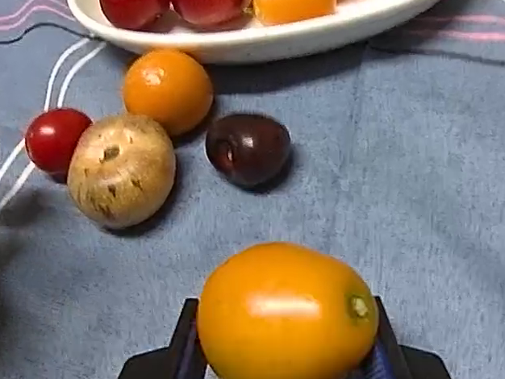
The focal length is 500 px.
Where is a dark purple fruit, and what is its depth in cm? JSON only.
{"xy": [250, 146], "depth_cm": 17.7}
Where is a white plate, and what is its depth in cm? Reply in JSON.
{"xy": [353, 22], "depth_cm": 19.7}
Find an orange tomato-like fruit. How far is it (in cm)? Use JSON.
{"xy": [285, 321], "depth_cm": 9.2}
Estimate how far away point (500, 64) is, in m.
0.209
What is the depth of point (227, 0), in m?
0.235
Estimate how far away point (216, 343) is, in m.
0.097
